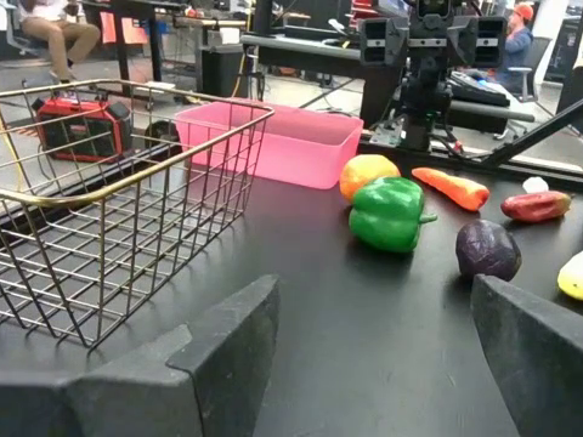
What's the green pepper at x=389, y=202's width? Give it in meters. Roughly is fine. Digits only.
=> 0.08
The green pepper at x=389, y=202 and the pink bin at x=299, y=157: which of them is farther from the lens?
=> pink bin
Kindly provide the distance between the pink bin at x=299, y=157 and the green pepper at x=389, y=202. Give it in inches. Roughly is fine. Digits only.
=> 8
